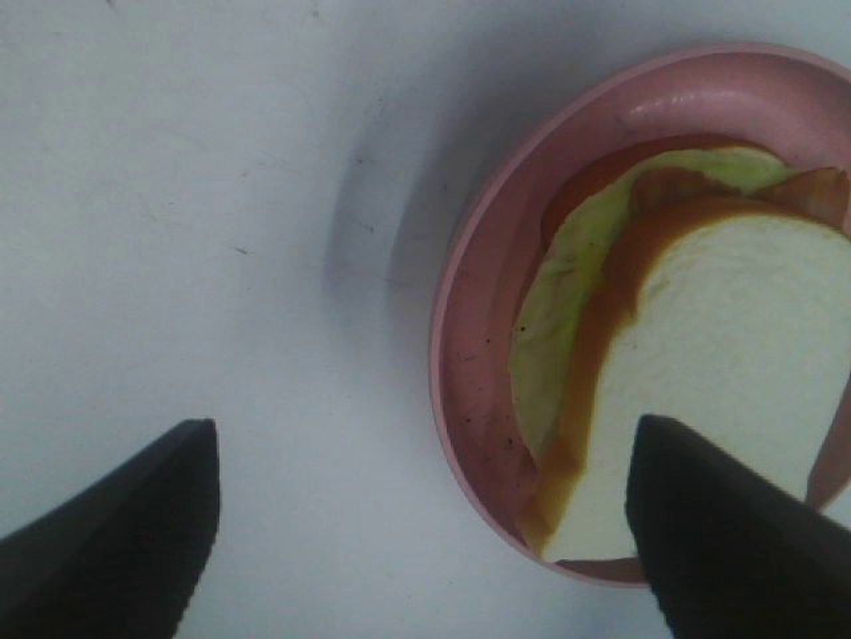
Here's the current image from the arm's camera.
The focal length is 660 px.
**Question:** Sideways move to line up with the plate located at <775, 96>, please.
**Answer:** It comes to 12.7 cm to the right.

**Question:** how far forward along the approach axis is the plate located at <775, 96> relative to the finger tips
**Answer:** About 14.4 cm, forward only.

